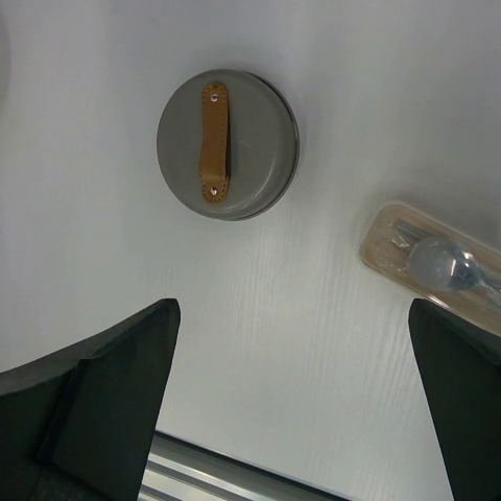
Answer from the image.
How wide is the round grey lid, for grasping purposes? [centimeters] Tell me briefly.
10.6cm wide.
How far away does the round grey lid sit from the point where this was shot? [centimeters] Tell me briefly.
Looks like 28.1cm.
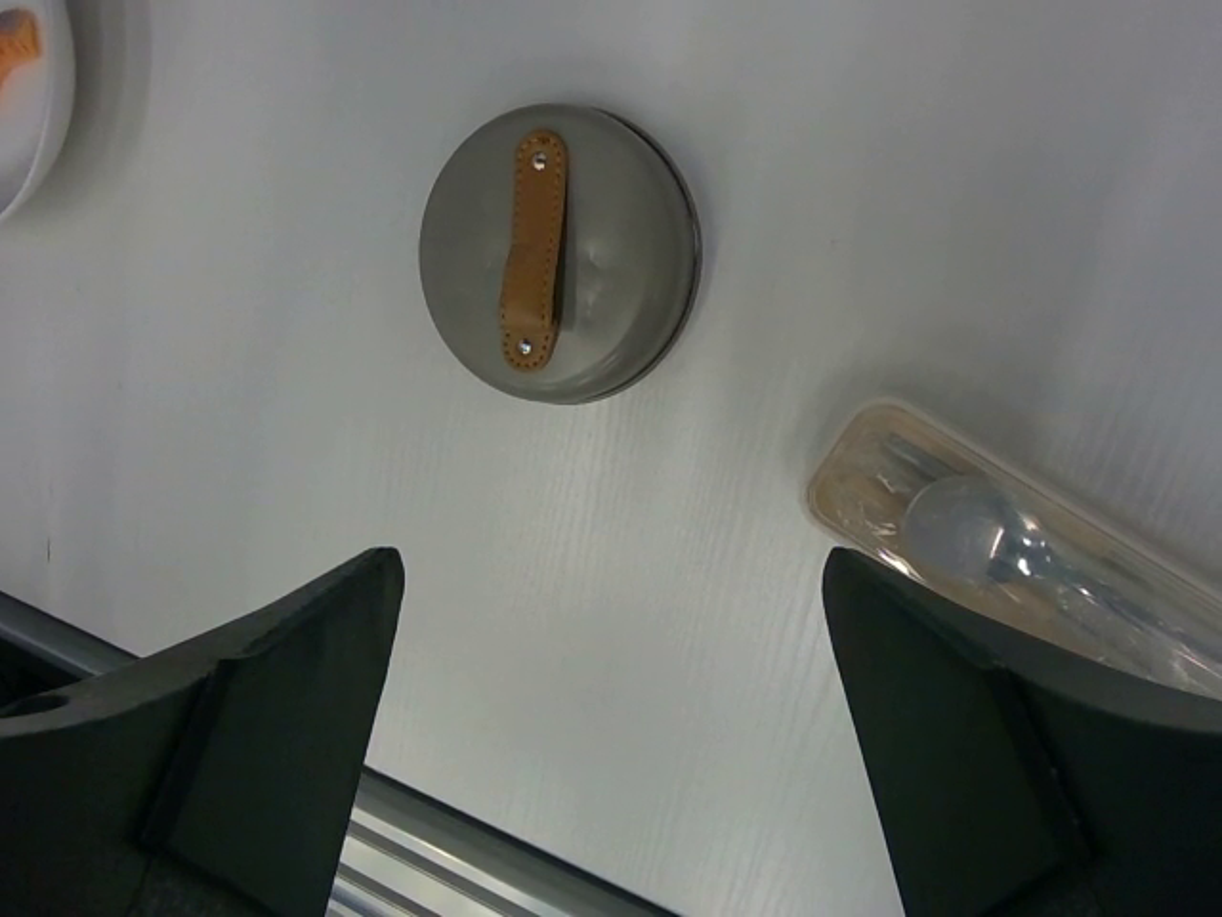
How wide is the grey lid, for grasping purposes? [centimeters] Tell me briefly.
10.6cm wide.
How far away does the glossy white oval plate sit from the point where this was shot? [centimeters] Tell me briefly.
Looks like 35.6cm.
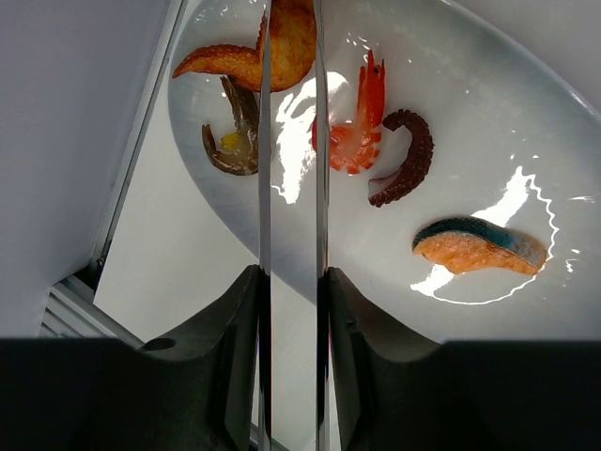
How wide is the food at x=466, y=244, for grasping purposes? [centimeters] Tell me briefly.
3.2cm wide.
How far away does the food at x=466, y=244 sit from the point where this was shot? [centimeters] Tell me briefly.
Looks like 23.2cm.
